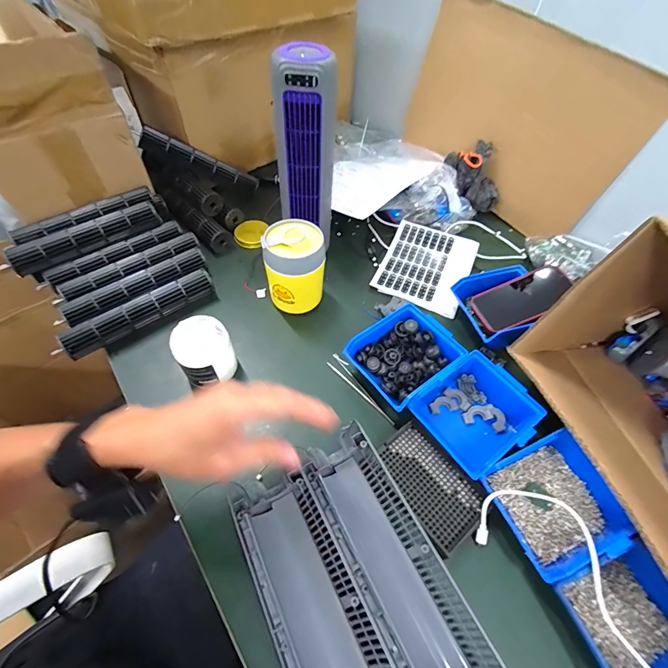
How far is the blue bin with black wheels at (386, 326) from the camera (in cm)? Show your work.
Edges: (369, 382), (437, 321)
Real size ≈ 13.4 cm
Size in pixels = √((437 − 369)² + (382 − 321)²) = 91 px
Focal length ≈ 340 px
Distance = focal length × real size / size in pixels = 340 × 13.4 / 91 = 50.1 cm
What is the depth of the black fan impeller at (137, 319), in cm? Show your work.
Edges: (63, 350), (212, 282)
Real size ≈ 25.8 cm
Size in pixels = √((212 − 63)² + (350 − 282)²) = 164 px
Distance = focal length × real size / size in pixels = 340 × 25.8 / 164 = 53.5 cm
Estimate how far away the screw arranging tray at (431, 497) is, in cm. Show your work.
Edges: (400, 427), (471, 535)
Real size ≈ 15.9 cm
Size in pixels = √((471 − 400)² + (535 − 427)²) = 129 px
Distance = focal length × real size / size in pixels = 340 × 15.9 / 129 = 41.9 cm
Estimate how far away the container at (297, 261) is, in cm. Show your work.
Edges: (293, 219), (293, 315)
Real size ≈ 15.2 cm
Size in pixels = 315 − 219 = 96 px
Distance = focal length × real size / size in pixels = 340 × 15.2 / 96 = 53.8 cm
